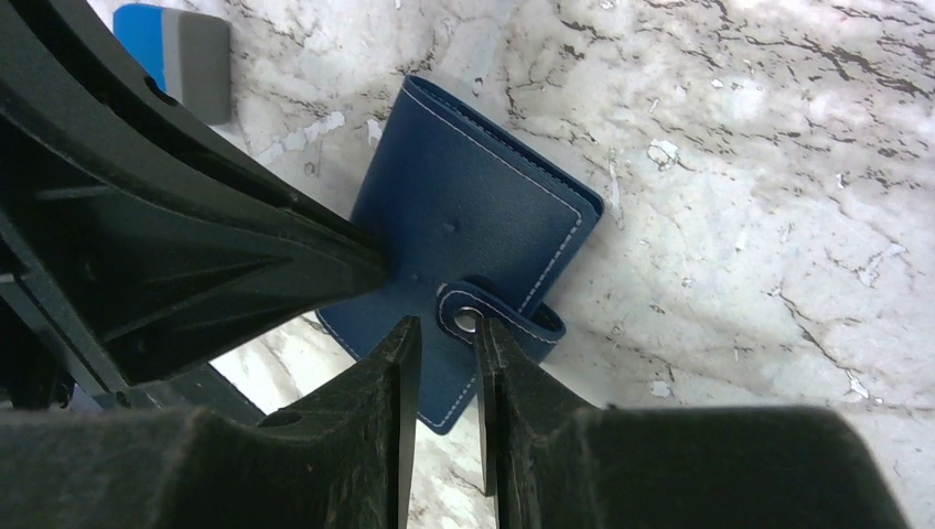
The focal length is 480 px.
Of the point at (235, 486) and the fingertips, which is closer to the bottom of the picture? the point at (235, 486)
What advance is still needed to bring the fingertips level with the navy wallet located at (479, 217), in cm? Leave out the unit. 2.5
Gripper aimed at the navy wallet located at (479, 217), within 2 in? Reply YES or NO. YES
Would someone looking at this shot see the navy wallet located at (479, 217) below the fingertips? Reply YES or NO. NO
